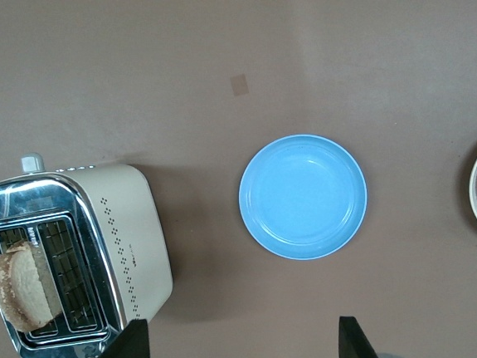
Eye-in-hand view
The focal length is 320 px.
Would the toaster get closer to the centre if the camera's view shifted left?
yes
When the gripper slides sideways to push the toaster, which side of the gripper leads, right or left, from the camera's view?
left
